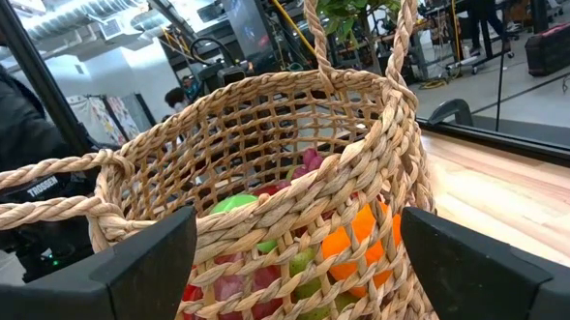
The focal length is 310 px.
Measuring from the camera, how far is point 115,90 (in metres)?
4.919

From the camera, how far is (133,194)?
319 mm

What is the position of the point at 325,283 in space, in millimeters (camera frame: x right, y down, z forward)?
(23, 71, 178)

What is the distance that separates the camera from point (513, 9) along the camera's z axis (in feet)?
13.067

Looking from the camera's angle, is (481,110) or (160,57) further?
(160,57)

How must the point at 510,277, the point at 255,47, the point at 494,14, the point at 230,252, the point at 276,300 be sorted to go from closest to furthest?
the point at 510,277
the point at 230,252
the point at 276,300
the point at 255,47
the point at 494,14

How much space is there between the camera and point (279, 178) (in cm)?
46.2

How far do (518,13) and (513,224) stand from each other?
4.844 m

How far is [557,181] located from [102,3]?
17.873 feet

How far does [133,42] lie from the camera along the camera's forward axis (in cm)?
485.7

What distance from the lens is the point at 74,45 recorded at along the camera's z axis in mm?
4662

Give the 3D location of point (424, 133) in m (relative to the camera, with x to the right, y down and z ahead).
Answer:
(0.299, -0.056, 0.682)

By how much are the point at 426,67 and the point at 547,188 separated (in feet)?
14.881

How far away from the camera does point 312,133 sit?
1.434 ft

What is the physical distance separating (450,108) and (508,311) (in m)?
0.691

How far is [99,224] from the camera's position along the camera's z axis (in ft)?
0.560

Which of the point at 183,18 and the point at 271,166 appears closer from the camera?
the point at 271,166

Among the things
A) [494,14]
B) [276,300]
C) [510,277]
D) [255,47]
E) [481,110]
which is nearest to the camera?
[510,277]

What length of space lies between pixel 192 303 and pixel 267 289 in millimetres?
42

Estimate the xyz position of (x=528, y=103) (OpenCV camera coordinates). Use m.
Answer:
(2.198, -0.505, 2.878)

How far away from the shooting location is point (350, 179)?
0.172 m

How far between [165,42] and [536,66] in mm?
4966

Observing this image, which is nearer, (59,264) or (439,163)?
(439,163)
